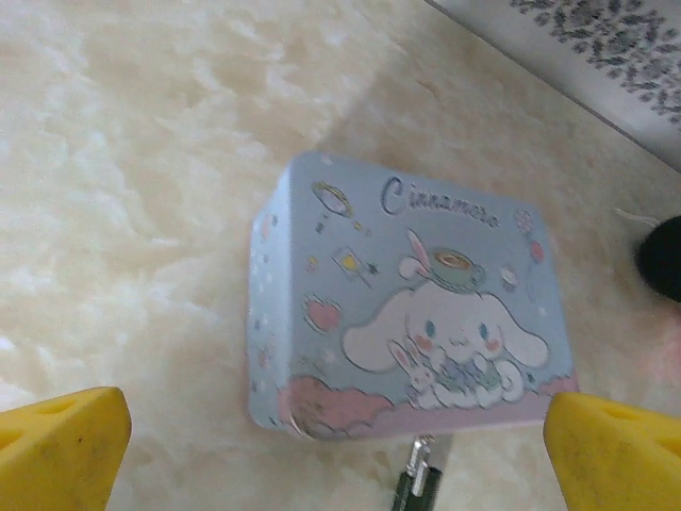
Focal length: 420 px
viewer distance to the blue tin located at (x=404, y=309) = 19.7 cm
the spot at pixel (x=399, y=218) depth estimate = 21.3 cm
camera distance the spot at pixel (x=443, y=113) minus the spot at pixel (x=494, y=382) = 17.0 cm
the blue tin located at (x=404, y=309)–the spot at pixel (x=443, y=113) distance = 24.7 cm
range to the spot at pixel (x=408, y=478) = 23.3 cm
the spot at pixel (x=502, y=359)-to-spot at pixel (x=168, y=20) depth gap = 6.2 cm
the spot at pixel (x=447, y=415) z-depth = 18.9 cm
straight-line distance the spot at pixel (x=494, y=382) to the spot at pixel (x=447, y=415) = 3.5 cm
